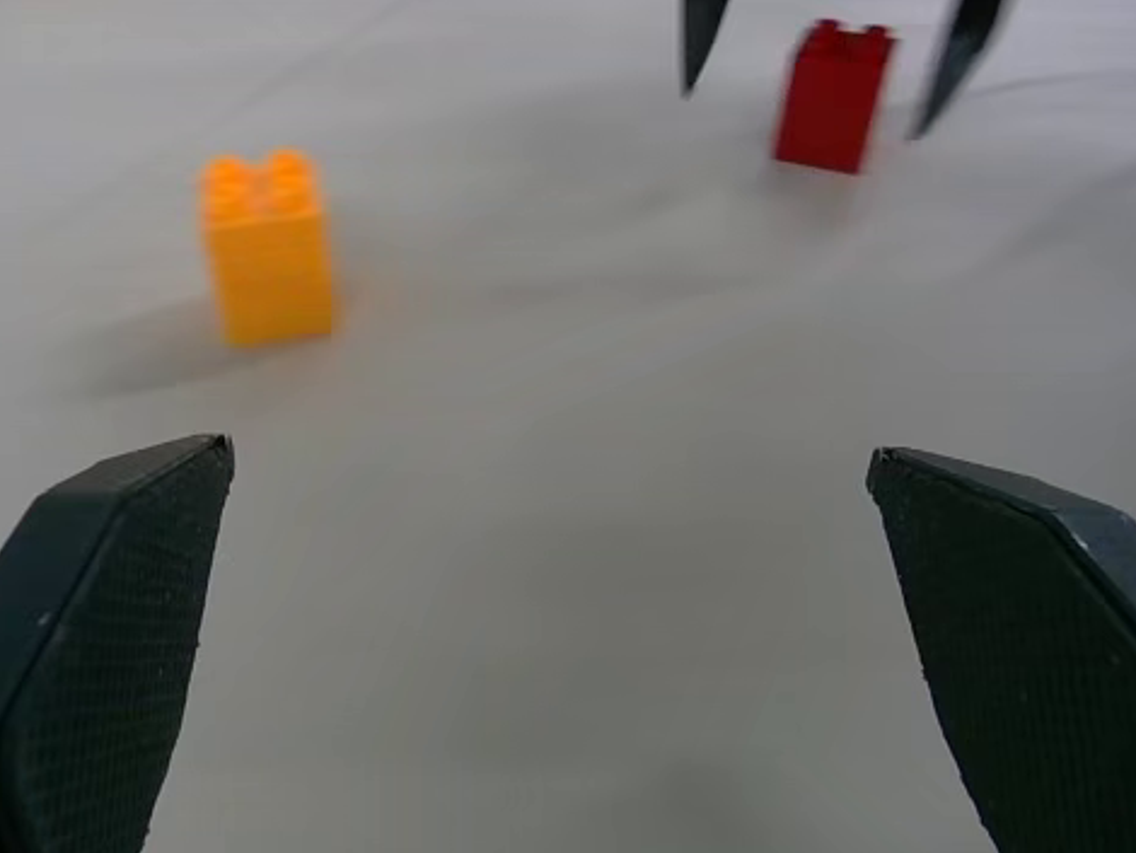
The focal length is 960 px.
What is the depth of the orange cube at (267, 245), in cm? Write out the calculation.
Actual size ≈ 4.7 cm
Endpoints: (257, 168), (279, 338)
Size in the image = sqrt((279 - 257)^2 + (338 - 168)^2) = 171 px
Depth = focal length * actual size / size in the image = 960 * 4.7 / 171 = 26.4 cm
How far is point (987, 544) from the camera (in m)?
0.08
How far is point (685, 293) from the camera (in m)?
0.28
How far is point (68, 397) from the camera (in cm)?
24.9
